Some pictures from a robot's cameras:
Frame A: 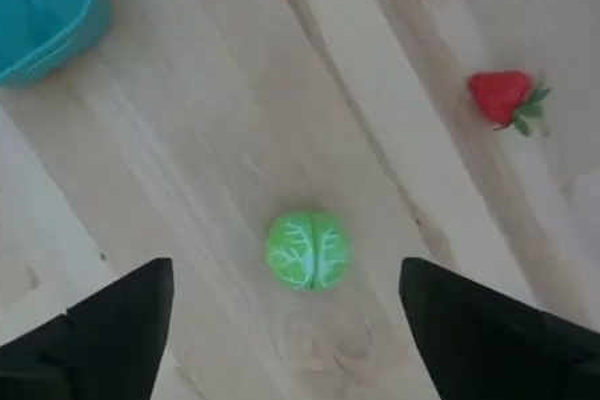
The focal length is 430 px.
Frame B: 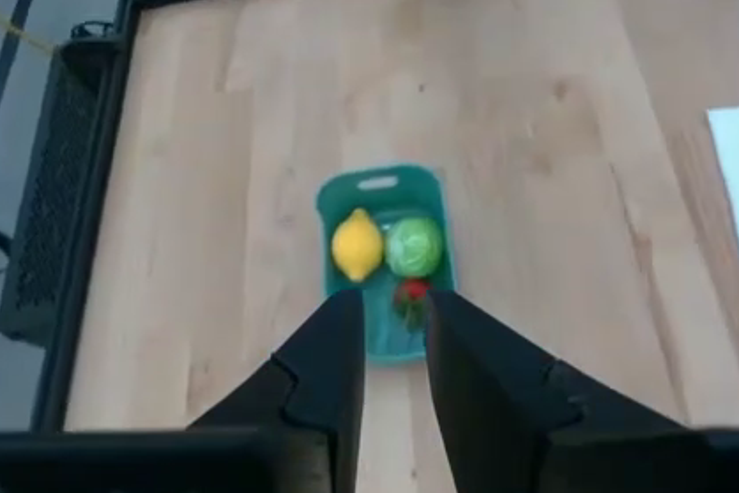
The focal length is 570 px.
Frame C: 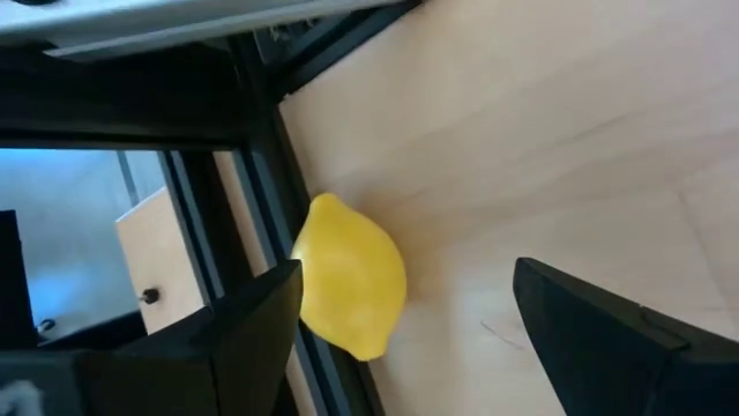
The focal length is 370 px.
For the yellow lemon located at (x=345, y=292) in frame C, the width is 1.8 in.
